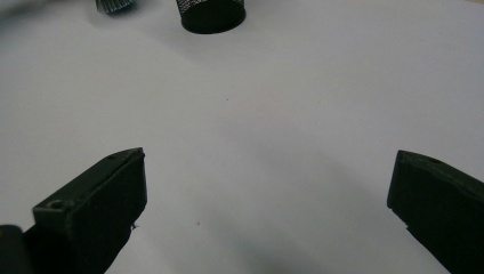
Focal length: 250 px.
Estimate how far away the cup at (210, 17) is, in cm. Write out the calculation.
Physical span ~ 7.8 cm
Edge pixels: (180, 17), (244, 17)
Span in pixels = 244 - 180 = 64 px
Depth = focal length * physical span / span in pixels = 250 * 7.8 / 64 = 30.5 cm
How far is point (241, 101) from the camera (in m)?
0.217
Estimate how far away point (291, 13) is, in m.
0.307
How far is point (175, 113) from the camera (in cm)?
21.6
